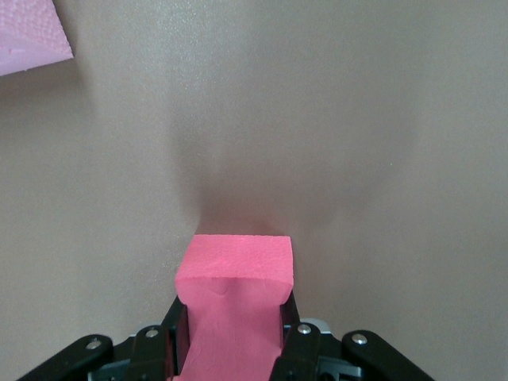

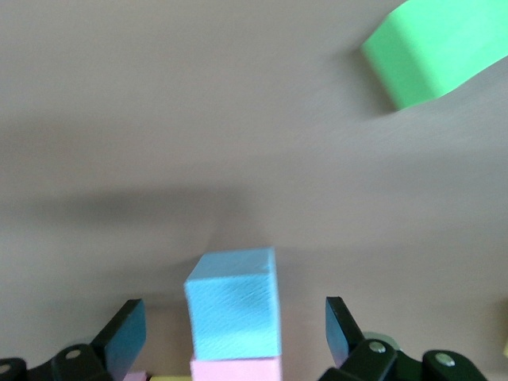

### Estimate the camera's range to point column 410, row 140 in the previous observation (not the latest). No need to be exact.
18 cm

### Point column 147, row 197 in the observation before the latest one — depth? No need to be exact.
18 cm

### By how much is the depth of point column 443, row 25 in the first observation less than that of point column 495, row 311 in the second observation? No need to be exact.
9 cm

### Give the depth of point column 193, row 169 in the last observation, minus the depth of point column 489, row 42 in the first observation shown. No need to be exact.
8 cm

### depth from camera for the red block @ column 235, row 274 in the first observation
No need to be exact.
14 cm

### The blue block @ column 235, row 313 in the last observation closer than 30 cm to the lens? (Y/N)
Y

